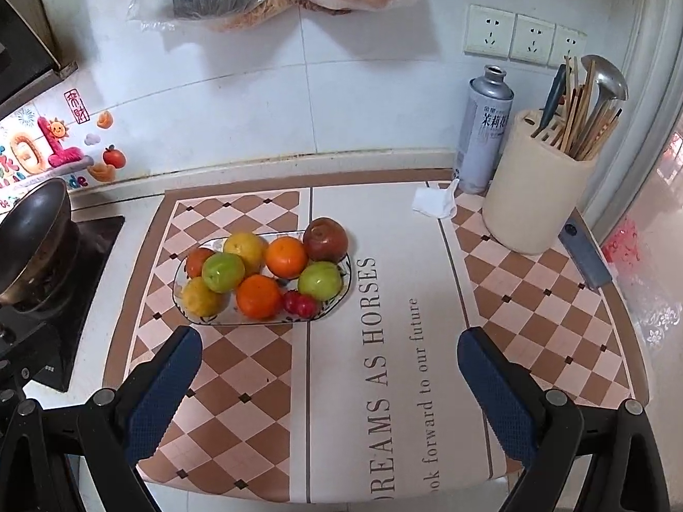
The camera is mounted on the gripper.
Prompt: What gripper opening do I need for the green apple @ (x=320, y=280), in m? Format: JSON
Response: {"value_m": 0.056}

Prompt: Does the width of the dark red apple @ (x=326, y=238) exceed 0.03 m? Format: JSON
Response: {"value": true}

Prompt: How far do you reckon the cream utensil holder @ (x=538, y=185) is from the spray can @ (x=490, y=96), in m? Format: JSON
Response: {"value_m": 0.164}

